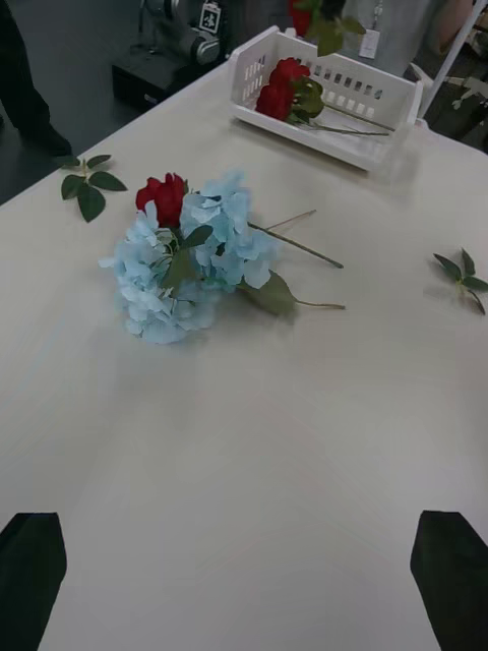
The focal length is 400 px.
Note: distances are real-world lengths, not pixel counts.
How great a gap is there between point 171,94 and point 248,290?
2.046m

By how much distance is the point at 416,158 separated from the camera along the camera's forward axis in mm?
896

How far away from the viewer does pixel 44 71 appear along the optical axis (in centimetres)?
232.8

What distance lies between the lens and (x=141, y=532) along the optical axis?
0.342 metres

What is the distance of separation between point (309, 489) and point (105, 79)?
279.5cm

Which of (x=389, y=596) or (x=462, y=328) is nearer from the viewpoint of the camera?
(x=389, y=596)

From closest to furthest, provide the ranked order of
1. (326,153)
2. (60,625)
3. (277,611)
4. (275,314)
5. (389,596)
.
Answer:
(60,625)
(277,611)
(389,596)
(275,314)
(326,153)

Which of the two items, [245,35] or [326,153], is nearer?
[326,153]

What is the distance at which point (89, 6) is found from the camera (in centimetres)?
308.2

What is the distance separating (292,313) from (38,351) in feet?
1.011

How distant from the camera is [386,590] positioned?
0.353m

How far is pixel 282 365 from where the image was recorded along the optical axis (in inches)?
18.84

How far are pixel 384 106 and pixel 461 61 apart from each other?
3.676 meters

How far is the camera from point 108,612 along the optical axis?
30.5 centimetres

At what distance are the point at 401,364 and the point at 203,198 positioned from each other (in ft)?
1.066

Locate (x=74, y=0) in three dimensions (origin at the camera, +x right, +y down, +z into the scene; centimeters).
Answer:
(-130.6, -254.9, 308.8)

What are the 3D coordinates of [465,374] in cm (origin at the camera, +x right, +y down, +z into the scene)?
(29.8, 6.6, 52.8)

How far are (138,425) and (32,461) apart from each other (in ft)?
0.324

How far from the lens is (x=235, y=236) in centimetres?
45.9

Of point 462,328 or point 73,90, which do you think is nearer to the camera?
point 462,328

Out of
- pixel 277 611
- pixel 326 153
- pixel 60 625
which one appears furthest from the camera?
pixel 326 153

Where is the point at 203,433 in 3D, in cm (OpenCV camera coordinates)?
(-3.9, 11.1, 40.8)

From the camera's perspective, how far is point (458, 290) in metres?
0.635
